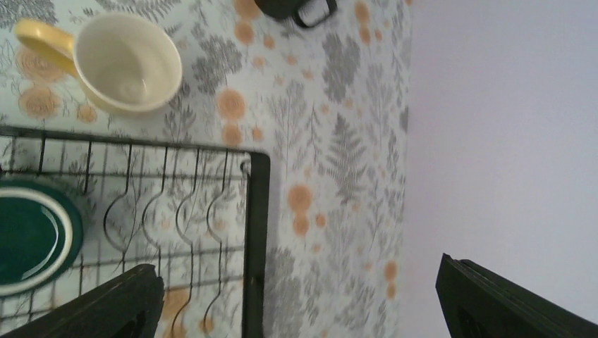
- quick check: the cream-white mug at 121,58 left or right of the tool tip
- Left
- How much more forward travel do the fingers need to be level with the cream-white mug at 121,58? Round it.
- 25 cm
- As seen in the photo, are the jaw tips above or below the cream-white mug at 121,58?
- Below
